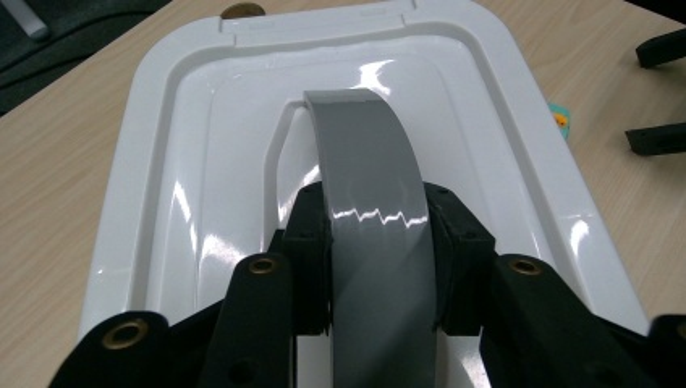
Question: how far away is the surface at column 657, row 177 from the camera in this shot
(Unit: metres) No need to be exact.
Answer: It's 0.27 metres away.

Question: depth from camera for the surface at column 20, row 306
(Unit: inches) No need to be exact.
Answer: Somewhere near 10 inches.

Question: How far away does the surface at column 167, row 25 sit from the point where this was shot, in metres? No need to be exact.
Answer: Around 0.37 metres.

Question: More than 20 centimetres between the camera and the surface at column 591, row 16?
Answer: Yes

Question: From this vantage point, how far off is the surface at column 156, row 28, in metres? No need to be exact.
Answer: About 0.36 metres from the camera.

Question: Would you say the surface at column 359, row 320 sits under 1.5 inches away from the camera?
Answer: No

